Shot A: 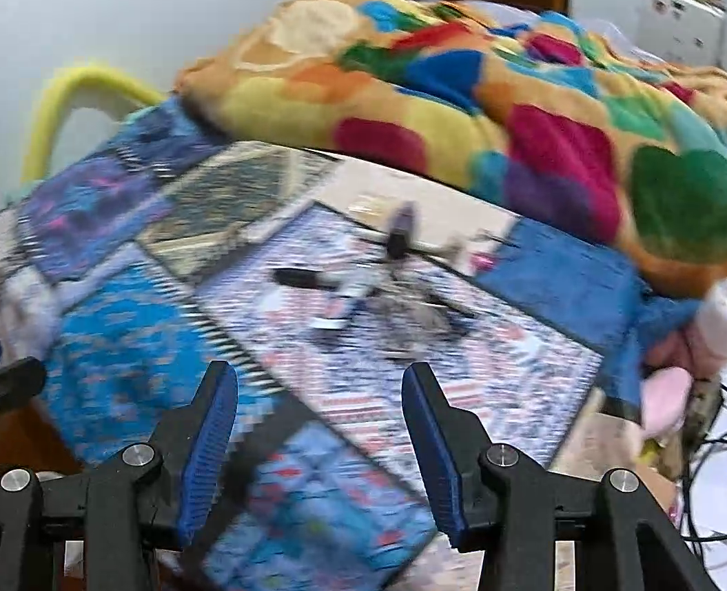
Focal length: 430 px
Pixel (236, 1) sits one hundred thirty-one centimetres from the camera.
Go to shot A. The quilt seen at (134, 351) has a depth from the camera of thirty-five centimetres.
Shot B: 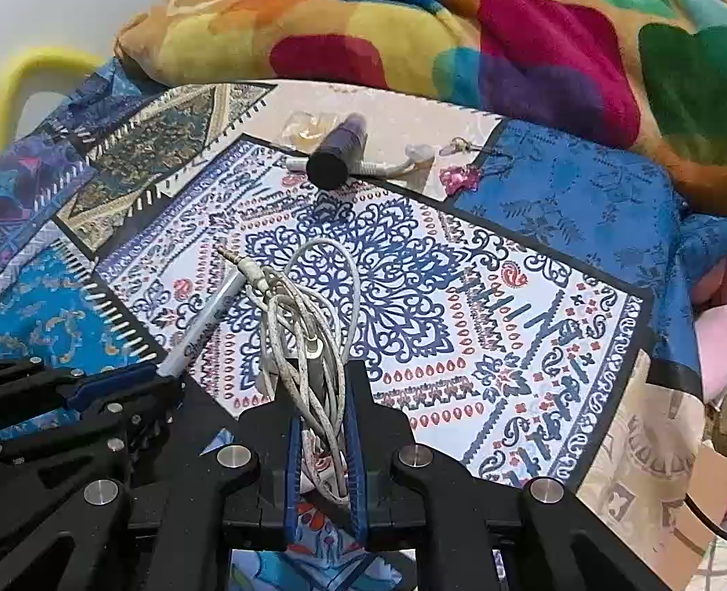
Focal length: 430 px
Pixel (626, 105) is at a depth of twenty-seven centimetres.
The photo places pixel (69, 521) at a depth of five centimetres.
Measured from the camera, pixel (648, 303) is nineteen centimetres away.
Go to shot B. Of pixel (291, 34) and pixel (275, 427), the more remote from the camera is pixel (291, 34).
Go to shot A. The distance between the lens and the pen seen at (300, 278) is thirty-eight centimetres.
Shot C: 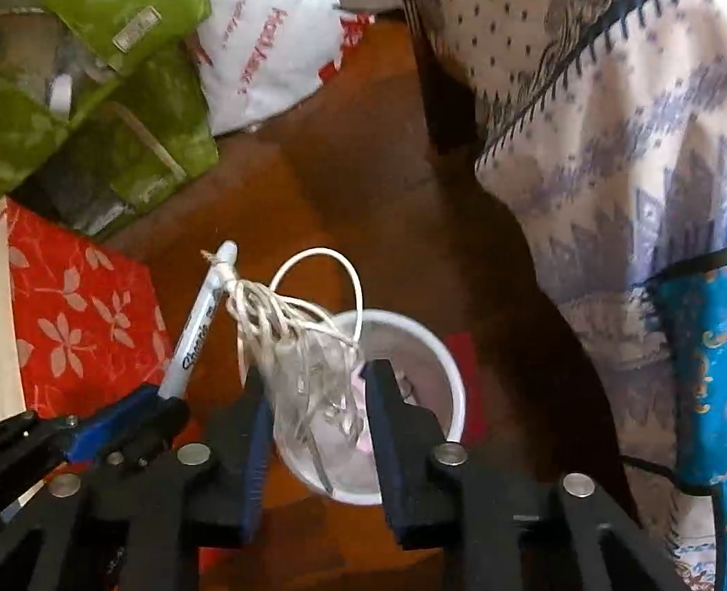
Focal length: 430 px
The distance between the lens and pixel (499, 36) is twenty-two centimetres.
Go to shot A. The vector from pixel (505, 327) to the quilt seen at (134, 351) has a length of thirty-two centimetres.
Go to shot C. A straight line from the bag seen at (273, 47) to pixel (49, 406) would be sixty-two centimetres long.
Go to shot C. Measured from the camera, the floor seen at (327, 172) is sixty-eight centimetres away.
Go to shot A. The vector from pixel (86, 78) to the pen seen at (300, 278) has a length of one hundred fourteen centimetres.
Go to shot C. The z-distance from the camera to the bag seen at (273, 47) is sixty-one centimetres.
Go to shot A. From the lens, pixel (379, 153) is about fifty-three centimetres away.
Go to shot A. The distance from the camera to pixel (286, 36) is sixty-eight centimetres.
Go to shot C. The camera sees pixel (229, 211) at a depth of seventy centimetres.
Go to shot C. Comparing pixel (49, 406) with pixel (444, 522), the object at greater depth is pixel (49, 406).
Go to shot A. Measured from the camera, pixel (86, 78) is ninety-five centimetres away.
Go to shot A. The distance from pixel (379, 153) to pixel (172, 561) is fifty-two centimetres.
